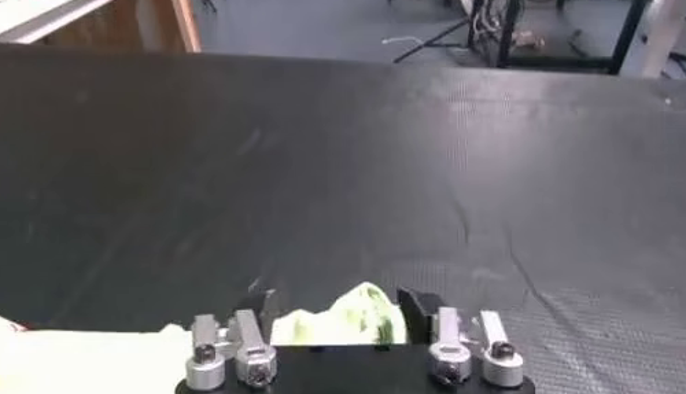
The distance from the shirt located at (349,317) to the spot at pixel (646,159) is 28.5 cm.
Relative to the camera, the shirt located at (349,317) sits at a depth of 25.3 cm.
As for the spot at pixel (631,294) and the spot at pixel (646,159), the farther away is the spot at pixel (646,159).
The range from the camera to the spot at pixel (15,239) is 31.6 cm.
The distance of the spot at pixel (15,239) from the spot at pixel (631,294) is about 41.4 cm.
The spot at pixel (372,192) appears at a camera distance of 34.9 cm.
The distance between the lens and the spot at pixel (435,187) is 35.3 cm.
